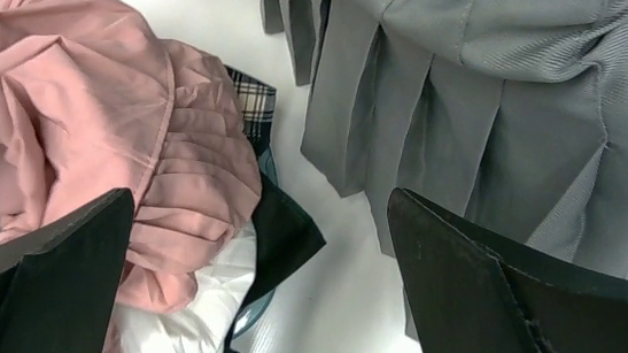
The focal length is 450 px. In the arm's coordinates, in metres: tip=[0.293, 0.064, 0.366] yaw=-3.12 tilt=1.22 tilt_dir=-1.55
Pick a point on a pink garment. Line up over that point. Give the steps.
Pink garment: at (60, 105)
Where the gripper would land: (267, 262)
Error right in the picture ≈ -0.111 m
Error up in the picture ≈ 0.069 m
Picture right, in the arm's axes = (cos(yaw), sin(yaw)) = (cos(-3.12), sin(-3.12)) = (-1.000, -0.022)
Picture up, in the arm's axes = (-sin(yaw), cos(yaw)) = (0.022, -1.000)
Move = error right × picture right + error up × picture up = -0.111 × (-1.000, -0.022) + 0.069 × (0.022, -1.000) = (0.113, -0.067) m
Goal = tip + move = (0.293, 0.064) + (0.113, -0.067) = (0.406, -0.003) m
Distance to move = √(0.113² + (-0.067)²) = 0.131 m
Lined up before moving (within 0.02 m)? 0.131 ≥ 0.02, so no
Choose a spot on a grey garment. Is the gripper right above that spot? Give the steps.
Grey garment: at (456, 5)
Where the gripper would land: (267, 262)
Error right in the picture ≈ 0.072 m
Error up in the picture ≈ 0.067 m
Picture right, in the arm's axes = (cos(yaw), sin(yaw)) = (cos(-3.12), sin(-3.12)) = (-1.000, -0.022)
Picture up, in the arm's axes = (-sin(yaw), cos(yaw)) = (0.022, -1.000)
Move = error right × picture right + error up × picture up = 0.072 × (-1.000, -0.022) + 0.067 × (0.022, -1.000) = (-0.071, -0.069) m
Goal = tip + move = (0.293, 0.064) + (-0.071, -0.069) = (0.222, -0.005) m
Distance to move = √((-0.071)² + (-0.069)²) = 0.099 m
Lined up (within 0.02 m)? 0.099 ≥ 0.02, so no
